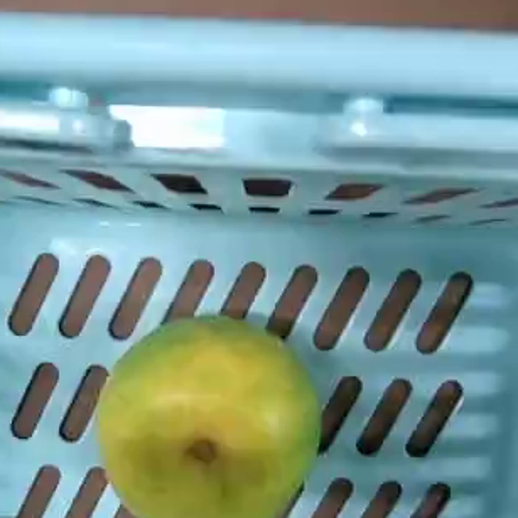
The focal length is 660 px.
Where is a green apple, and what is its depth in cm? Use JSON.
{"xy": [211, 426], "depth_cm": 21.8}
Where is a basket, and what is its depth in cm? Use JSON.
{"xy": [383, 46], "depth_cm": 9.1}
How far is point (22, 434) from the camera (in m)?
0.29
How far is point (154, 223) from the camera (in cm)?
27.2
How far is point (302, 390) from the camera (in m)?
0.23
